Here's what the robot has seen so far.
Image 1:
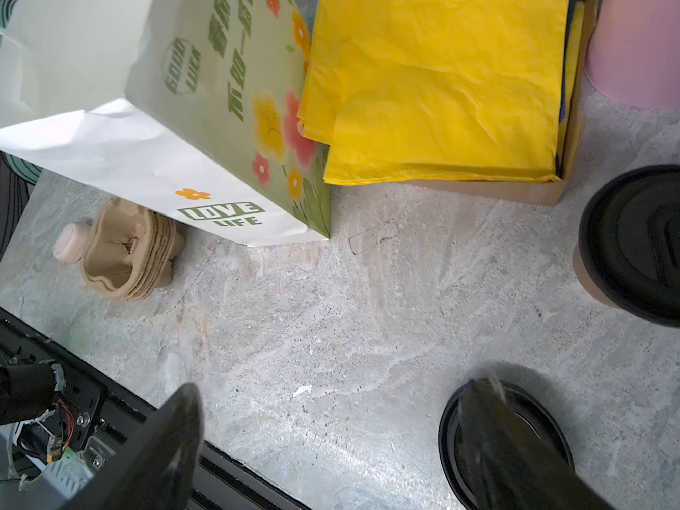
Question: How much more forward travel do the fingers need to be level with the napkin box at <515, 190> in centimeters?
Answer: ~21 cm

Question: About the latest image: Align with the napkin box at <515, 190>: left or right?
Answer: right

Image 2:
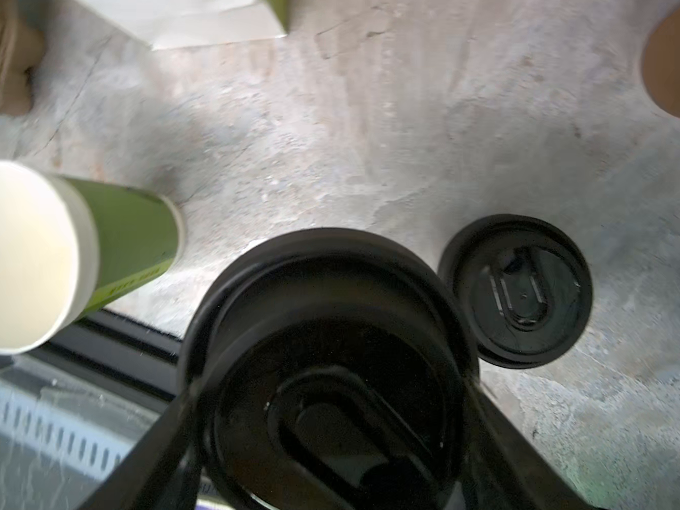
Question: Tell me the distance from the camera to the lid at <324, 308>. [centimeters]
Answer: ~8 cm

